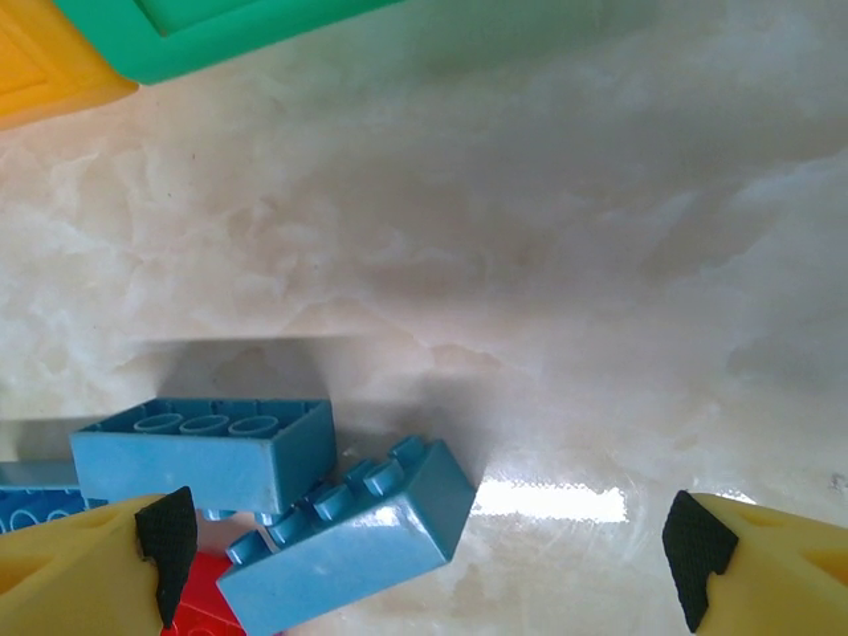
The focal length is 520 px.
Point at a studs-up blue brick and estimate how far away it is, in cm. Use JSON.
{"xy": [363, 535], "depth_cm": 11.9}
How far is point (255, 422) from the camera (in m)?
0.148
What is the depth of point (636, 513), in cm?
13.3
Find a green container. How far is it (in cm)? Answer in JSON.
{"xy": [154, 40], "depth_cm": 10.8}
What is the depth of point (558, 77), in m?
0.121
